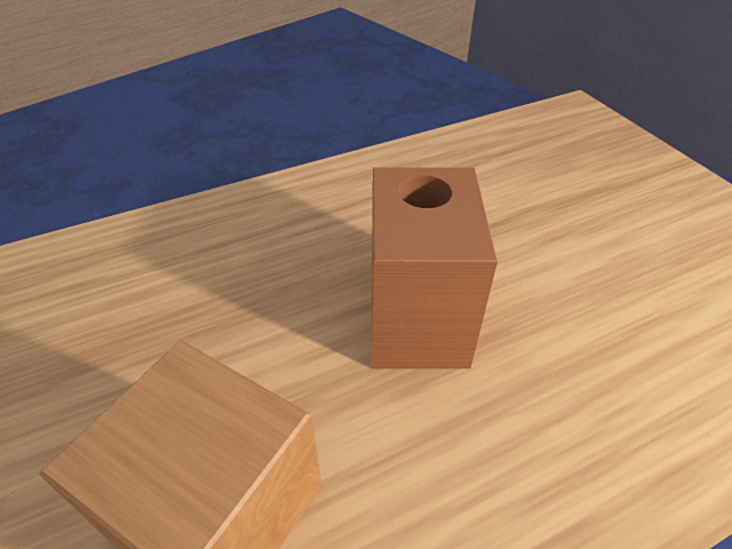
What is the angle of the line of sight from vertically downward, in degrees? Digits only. 44
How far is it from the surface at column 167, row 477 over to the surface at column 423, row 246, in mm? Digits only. 121
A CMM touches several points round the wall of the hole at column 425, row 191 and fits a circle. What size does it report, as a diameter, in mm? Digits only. 24
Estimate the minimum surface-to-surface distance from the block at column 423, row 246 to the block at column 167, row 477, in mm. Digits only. 60
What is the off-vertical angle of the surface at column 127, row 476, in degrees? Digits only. 90
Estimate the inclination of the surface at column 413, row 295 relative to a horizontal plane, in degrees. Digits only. 90
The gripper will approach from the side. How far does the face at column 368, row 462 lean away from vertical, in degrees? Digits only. 90
